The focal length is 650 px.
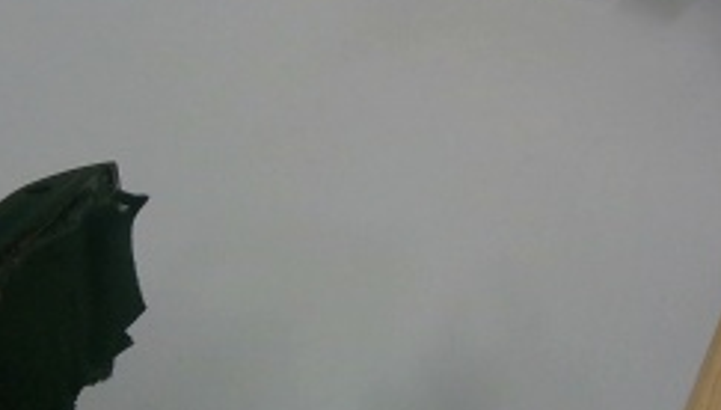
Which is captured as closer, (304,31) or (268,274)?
(268,274)

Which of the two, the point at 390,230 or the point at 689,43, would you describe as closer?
the point at 390,230

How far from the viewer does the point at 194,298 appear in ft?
0.59

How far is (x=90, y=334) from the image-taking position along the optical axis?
82mm

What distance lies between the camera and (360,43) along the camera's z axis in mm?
292

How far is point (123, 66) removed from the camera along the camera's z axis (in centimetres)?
23.8

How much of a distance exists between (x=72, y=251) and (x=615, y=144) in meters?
0.26

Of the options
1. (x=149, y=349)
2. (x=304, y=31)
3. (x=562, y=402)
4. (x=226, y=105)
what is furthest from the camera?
(x=304, y=31)

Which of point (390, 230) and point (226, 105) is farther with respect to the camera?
point (226, 105)

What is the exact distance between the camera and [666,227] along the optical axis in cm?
25.8

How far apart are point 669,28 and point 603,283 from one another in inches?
9.75

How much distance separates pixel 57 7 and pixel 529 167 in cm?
19.9

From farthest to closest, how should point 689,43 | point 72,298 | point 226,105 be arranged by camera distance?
1. point 689,43
2. point 226,105
3. point 72,298

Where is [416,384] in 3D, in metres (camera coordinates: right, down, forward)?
(0.016, 0.050, 0.181)

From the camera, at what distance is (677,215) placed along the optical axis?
0.27 metres

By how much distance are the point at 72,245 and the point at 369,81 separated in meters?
0.21

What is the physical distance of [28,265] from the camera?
6.9cm

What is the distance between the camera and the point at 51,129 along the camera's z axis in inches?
8.25

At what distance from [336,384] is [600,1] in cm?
32.4

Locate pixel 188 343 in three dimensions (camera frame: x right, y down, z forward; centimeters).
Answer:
(-4.5, 3.6, 17.2)

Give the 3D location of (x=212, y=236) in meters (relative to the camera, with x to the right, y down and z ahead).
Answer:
(-0.045, 0.009, 0.197)

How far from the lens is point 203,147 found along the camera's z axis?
222mm

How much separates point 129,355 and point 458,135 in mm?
154
